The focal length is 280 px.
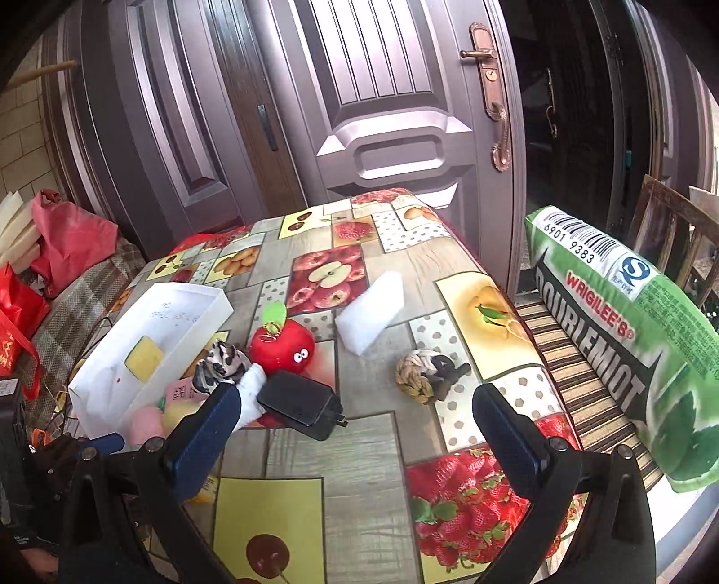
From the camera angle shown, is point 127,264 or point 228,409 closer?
point 228,409

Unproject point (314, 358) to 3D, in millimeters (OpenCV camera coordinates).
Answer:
(-47, 60, 304)

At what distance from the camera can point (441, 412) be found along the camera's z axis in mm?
220

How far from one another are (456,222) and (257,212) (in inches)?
28.21

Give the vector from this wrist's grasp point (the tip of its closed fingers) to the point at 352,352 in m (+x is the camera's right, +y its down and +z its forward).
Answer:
(-0.005, 0.015, 0.166)

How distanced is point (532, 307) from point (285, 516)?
584 mm

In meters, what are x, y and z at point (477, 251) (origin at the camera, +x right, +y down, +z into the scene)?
(0.484, -0.213, 1.020)

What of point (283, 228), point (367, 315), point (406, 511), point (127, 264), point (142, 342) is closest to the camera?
point (406, 511)

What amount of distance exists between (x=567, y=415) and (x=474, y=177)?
87.2 cm

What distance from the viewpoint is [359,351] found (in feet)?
0.96

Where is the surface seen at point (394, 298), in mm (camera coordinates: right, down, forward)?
(43, -6, 312)

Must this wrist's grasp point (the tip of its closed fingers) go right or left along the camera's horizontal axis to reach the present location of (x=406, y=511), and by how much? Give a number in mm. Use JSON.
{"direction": "right", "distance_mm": 36}

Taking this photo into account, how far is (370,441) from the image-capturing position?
0.713ft

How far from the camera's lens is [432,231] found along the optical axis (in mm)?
444

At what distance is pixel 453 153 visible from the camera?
0.78 metres

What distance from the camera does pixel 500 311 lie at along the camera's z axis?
28.4cm

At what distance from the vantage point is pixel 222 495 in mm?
187

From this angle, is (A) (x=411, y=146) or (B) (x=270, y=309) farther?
(A) (x=411, y=146)

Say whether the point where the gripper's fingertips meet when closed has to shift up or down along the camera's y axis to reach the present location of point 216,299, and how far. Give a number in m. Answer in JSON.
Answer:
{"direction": "up", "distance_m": 0.043}

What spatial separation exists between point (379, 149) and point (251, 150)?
39.3 centimetres

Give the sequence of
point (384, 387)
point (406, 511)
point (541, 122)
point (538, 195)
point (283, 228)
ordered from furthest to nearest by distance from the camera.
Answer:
1. point (538, 195)
2. point (541, 122)
3. point (283, 228)
4. point (384, 387)
5. point (406, 511)

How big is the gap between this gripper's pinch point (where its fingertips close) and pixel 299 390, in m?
0.12

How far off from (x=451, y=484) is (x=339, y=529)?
93 millimetres

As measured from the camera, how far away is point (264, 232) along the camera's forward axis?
61.4 cm

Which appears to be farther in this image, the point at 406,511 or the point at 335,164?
the point at 335,164

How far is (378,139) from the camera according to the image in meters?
0.76

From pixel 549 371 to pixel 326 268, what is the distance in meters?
0.35
